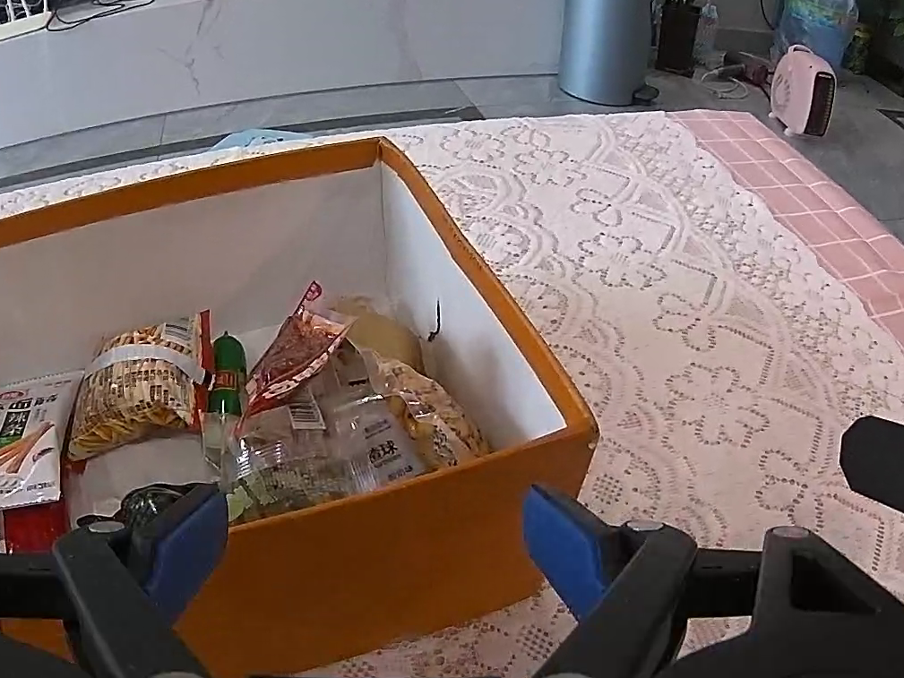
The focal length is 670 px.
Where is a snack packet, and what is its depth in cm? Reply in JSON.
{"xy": [145, 382], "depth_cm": 30.0}
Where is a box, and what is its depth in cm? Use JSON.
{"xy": [1, 302], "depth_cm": 32.6}
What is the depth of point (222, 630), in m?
0.206
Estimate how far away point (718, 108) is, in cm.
164.5
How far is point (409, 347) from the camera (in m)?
0.318
